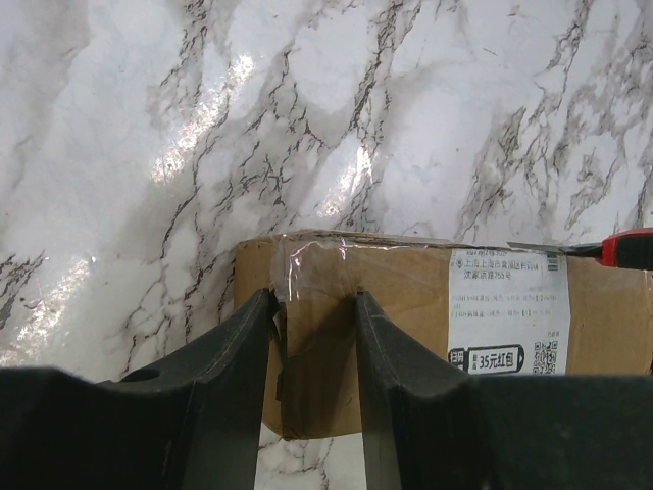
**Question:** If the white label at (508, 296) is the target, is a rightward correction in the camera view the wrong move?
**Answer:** No

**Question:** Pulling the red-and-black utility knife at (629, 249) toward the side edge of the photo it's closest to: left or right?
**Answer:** Right

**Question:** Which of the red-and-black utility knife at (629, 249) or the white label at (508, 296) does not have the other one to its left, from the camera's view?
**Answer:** The white label

